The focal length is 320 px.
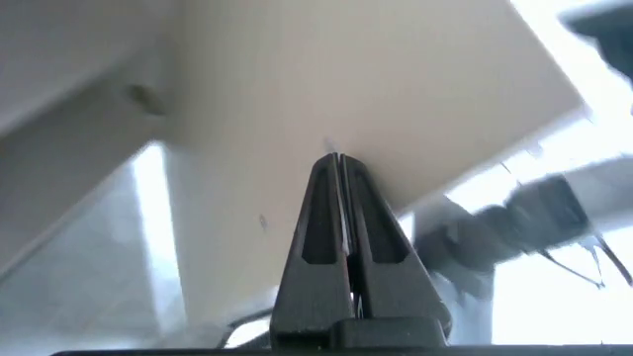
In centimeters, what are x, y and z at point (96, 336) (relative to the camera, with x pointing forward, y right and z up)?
(59.7, -41.1, -28.9)

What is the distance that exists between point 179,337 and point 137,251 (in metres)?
0.202

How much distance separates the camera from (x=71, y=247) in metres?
0.643

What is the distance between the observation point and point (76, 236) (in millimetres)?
655

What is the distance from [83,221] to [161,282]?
20.6cm

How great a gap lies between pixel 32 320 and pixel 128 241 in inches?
7.81

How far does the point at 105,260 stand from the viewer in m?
0.659

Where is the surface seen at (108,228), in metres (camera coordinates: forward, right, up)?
(0.688, -0.446, -0.101)

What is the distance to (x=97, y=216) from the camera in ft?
2.259

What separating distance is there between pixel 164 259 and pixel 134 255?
6.2 cm

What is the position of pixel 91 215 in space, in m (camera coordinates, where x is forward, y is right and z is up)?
(0.682, -0.479, -0.070)

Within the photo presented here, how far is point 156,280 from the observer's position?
2.256ft

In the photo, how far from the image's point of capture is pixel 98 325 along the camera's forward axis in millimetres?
606

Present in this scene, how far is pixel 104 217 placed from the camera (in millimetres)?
695

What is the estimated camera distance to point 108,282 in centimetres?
64.5

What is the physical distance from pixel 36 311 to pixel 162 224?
0.856ft

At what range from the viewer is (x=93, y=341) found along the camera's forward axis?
592 mm
